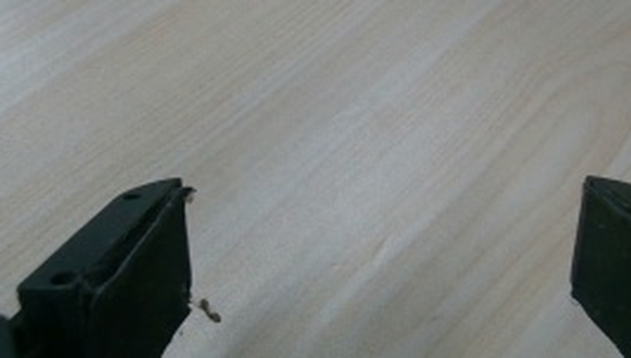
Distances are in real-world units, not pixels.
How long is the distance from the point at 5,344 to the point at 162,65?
0.12 m

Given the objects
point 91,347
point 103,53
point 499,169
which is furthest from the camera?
point 103,53

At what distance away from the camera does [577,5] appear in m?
0.17

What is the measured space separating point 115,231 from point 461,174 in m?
0.10

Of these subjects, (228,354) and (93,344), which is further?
(228,354)

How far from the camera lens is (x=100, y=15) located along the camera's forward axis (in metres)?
0.17

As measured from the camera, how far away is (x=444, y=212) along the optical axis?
0.454ft

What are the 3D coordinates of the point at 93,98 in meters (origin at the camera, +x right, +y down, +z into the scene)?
(-0.066, -0.024, 0.157)

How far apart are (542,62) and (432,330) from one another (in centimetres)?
9.5

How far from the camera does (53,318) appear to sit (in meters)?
0.07

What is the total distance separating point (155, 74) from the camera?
161mm

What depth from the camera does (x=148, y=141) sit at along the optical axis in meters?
0.15

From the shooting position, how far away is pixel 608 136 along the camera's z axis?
0.491ft

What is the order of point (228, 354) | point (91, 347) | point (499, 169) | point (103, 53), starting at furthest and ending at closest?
point (103, 53) → point (499, 169) → point (228, 354) → point (91, 347)

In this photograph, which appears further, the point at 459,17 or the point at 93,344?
the point at 459,17

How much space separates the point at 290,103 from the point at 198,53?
0.04 m

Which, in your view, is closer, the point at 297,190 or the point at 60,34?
the point at 297,190

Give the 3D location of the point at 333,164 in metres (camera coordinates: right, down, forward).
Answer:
(0.005, -0.004, 0.146)

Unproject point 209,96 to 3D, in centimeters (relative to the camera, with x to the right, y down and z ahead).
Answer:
(-3.2, -2.5, 15.7)

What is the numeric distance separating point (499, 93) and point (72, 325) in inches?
5.29

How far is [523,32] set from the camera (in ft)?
0.56

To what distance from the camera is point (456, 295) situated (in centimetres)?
12.8

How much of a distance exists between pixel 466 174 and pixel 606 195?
0.210 feet
